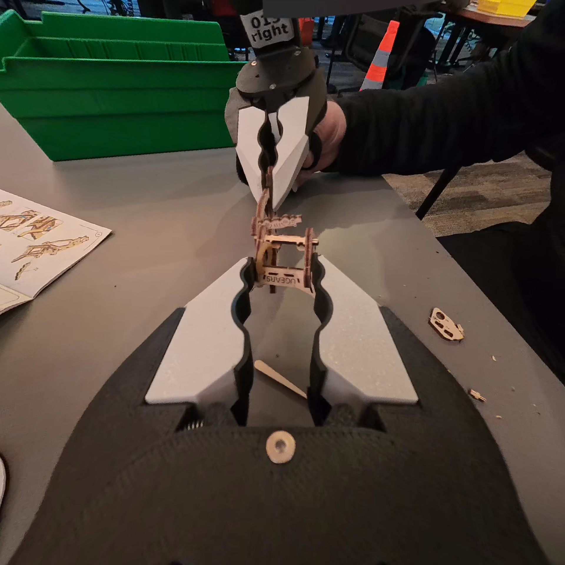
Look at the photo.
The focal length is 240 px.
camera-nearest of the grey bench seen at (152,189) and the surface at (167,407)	The surface at (167,407)
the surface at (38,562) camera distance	4 cm
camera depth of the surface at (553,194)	24 cm
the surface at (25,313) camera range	19 cm
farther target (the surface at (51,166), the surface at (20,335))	The surface at (51,166)
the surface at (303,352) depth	19 cm
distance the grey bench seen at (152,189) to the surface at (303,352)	27 cm
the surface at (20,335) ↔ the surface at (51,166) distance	24 cm
